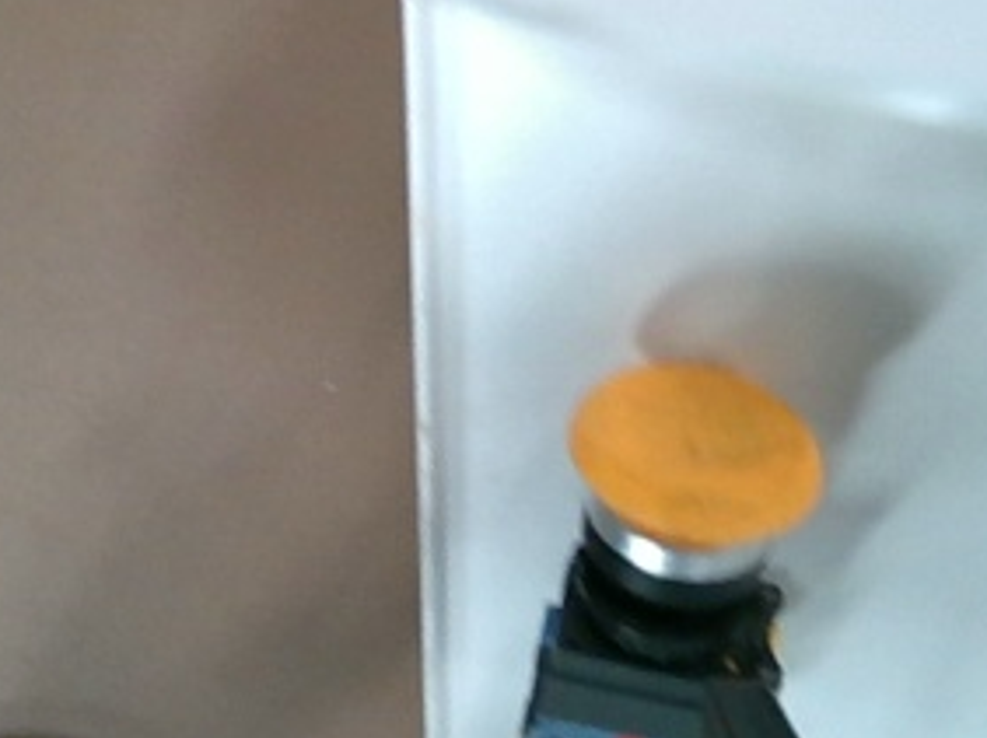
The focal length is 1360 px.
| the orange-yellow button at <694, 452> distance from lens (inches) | 8 |
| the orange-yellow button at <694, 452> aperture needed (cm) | 4 |
